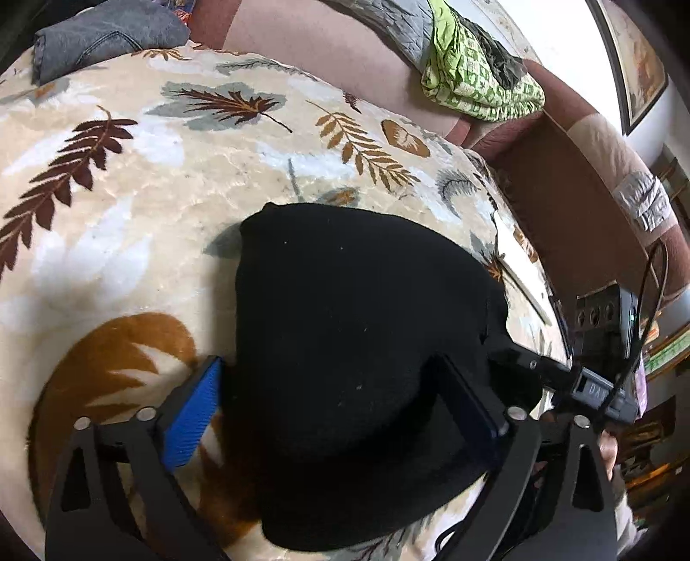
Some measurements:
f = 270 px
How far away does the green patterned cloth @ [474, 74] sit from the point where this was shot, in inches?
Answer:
15.8 inches, roughly.
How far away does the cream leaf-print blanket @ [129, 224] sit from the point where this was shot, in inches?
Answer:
4.5 inches, roughly.
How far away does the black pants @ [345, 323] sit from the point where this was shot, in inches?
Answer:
4.4 inches, roughly.
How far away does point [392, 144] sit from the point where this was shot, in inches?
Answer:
14.3 inches, roughly.
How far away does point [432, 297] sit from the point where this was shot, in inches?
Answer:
5.2 inches, roughly.
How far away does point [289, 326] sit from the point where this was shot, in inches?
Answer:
4.3 inches, roughly.
